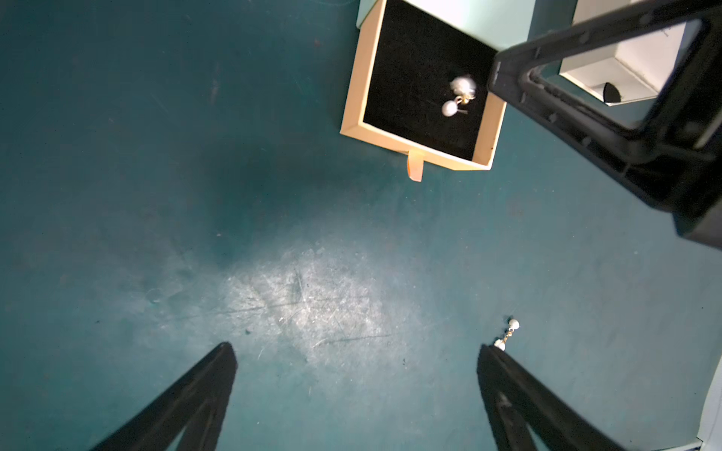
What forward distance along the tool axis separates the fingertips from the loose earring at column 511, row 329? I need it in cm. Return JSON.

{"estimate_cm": 10.0}

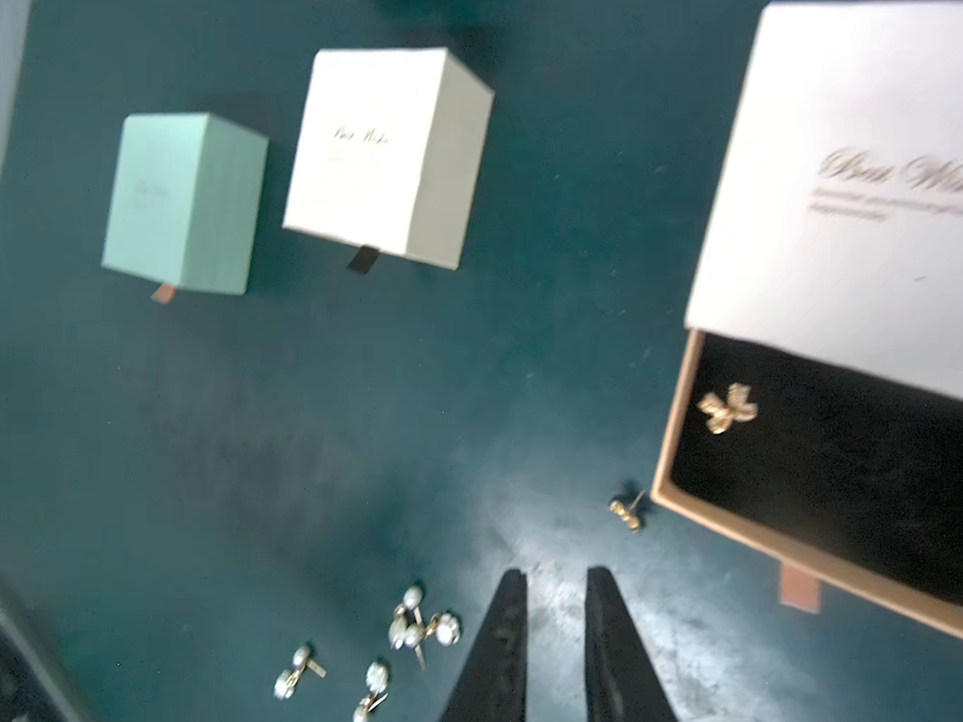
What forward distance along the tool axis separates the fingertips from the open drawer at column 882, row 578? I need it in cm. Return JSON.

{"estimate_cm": 3.1}

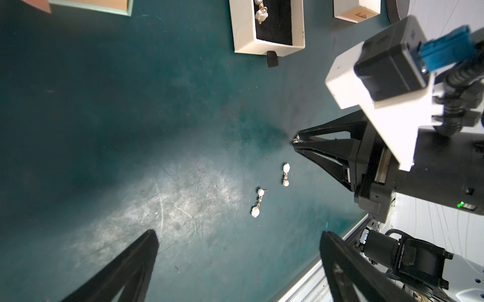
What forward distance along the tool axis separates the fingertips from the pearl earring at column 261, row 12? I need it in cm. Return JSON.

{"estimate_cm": 12.7}

